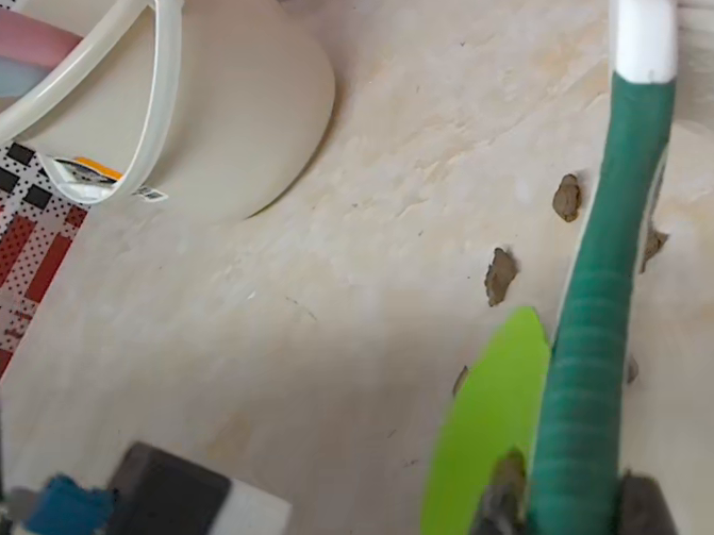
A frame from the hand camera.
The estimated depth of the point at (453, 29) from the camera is 0.552 meters.
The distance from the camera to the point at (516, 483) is 0.095 meters.
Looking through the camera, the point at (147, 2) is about 0.466 meters away.
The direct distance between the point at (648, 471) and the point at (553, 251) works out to 0.126 meters.
